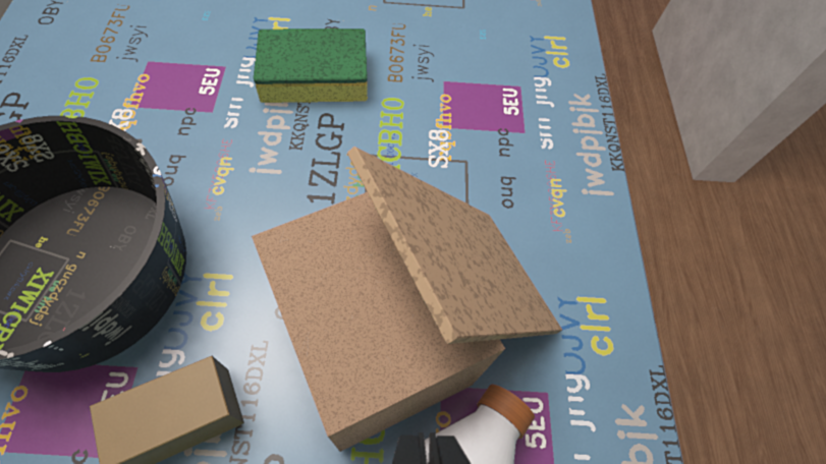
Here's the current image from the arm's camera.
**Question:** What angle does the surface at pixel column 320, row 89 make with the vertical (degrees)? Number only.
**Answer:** 2

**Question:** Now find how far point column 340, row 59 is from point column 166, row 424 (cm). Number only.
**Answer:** 29.1

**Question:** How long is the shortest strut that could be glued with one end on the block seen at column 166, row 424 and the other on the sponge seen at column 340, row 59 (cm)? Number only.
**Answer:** 21.9

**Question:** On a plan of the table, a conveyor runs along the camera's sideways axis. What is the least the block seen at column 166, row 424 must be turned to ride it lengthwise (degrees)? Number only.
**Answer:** 26

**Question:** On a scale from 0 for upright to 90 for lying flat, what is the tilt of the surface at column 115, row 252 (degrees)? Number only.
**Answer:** 90

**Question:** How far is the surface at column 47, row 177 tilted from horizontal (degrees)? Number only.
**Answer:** 81

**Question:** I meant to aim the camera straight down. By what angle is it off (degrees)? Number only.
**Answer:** 27

